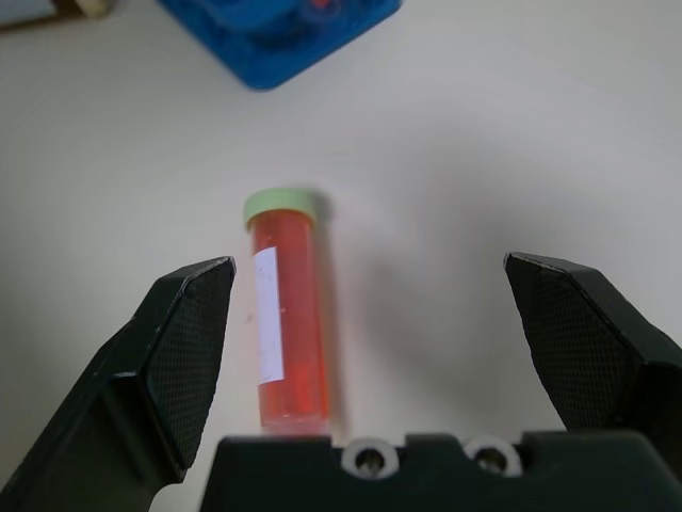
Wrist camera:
the red tube located at [287, 306] depth estimate (millimetres) = 174
the surface at [556, 337] to the red tube located at [287, 306] straight line (millimetres) = 113
depth reading for the surface at [610, 371] (millimetres) = 65
farther item, the surface at [179, 470] vs the surface at [293, 93] = surface at [293, 93]
the surface at [556, 337] observed depth (millimetres) = 80
the surface at [143, 452] distance to camera (millimetres) = 64
